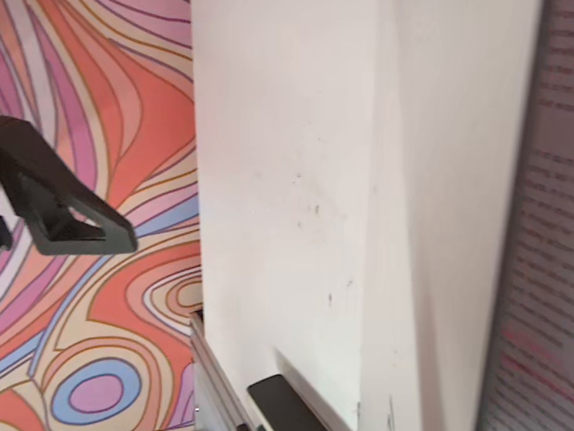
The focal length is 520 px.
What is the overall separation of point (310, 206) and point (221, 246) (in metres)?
0.249

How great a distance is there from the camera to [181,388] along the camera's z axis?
0.855 metres

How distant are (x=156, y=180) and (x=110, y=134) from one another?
0.279ft

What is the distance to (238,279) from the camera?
1.942 ft

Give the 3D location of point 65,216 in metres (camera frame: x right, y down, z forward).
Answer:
(-0.113, -0.001, 0.274)

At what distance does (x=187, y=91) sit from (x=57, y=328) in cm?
34.6

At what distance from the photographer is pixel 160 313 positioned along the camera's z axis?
2.611 feet

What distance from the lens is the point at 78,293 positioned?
73.3cm

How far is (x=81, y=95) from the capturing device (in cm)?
64.8

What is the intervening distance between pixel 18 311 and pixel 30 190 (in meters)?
0.518

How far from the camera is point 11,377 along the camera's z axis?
2.408 ft

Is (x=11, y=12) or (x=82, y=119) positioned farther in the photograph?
(x=82, y=119)

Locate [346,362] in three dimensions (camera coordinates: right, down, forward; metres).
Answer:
(0.044, 0.099, 0.393)

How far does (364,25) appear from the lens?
0.303 meters

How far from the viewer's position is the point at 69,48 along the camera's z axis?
624 mm

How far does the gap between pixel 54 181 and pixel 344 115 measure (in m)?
0.179

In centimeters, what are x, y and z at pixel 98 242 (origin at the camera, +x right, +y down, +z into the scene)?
(-8.8, 1.0, 25.2)

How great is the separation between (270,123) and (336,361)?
0.191 meters

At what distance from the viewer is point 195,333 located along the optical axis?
2.624ft
